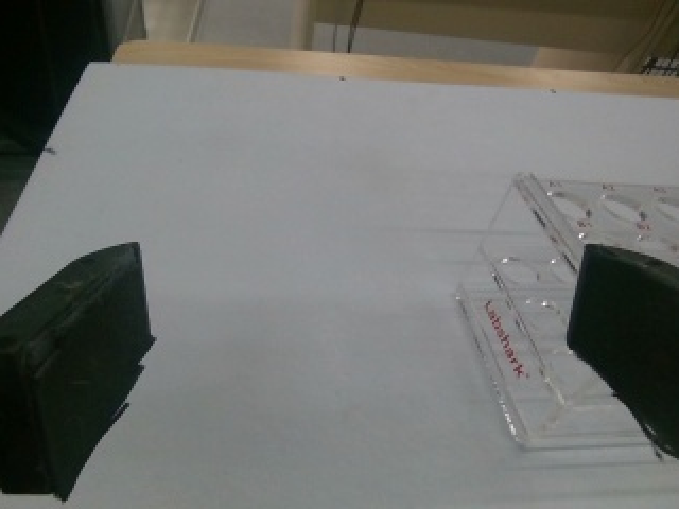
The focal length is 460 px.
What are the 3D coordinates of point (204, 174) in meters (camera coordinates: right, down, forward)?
(-0.081, -0.048, 0.272)

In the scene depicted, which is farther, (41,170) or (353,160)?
(353,160)

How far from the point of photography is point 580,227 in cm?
17.3

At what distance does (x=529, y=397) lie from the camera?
0.644ft

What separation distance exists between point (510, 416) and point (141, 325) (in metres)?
0.161

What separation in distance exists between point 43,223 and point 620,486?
0.281 metres

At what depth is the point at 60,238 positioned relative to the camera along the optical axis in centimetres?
21.9

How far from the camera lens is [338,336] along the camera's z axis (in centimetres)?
20.7

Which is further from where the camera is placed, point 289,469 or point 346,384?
point 346,384

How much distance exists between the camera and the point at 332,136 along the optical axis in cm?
32.3

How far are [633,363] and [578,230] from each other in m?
0.096

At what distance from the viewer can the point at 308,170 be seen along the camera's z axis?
291 mm

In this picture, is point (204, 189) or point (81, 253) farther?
point (204, 189)

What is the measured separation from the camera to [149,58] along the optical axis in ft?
1.337

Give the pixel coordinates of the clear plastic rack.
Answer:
(546, 274)

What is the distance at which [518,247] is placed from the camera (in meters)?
0.262

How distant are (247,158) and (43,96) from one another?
1186 millimetres

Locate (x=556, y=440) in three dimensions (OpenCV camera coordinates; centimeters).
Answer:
(8.7, 7.5, 19.0)
